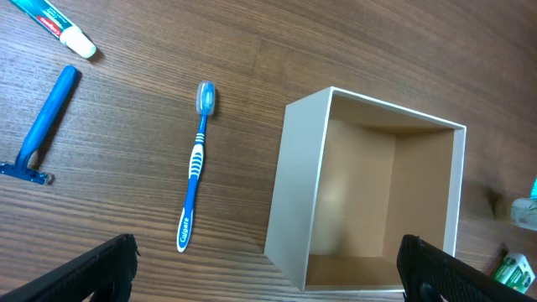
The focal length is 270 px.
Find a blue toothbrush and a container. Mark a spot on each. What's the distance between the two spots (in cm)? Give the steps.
Blue toothbrush: at (205, 99), depth ≈ 28.6 cm
Container: at (372, 158), depth ≈ 38.6 cm
Offset in the image plane ≈ 22.2 cm
Depth offset = 38.6 - 28.6 = 10.0 cm
Straight-line distance = √(offset in the image plane² + depth offset²) = √(22.2² + 10.0²) = 24.3 cm
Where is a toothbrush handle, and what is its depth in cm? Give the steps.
Location: (196, 156)
Opposite edges: (180, 252), (201, 133)
Size in the image = √((201 - 180)² + (252 - 133)²) = 121 px
True size ≈ 12.9 cm
Distance from the camera = focal length · true size / size in the image = 270 · 12.9 / 121 = 28.8 cm
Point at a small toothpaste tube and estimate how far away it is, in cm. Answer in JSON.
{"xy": [64, 32], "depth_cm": 24.5}
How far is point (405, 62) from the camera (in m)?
0.414
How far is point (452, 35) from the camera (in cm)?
45.3
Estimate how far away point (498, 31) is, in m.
0.495
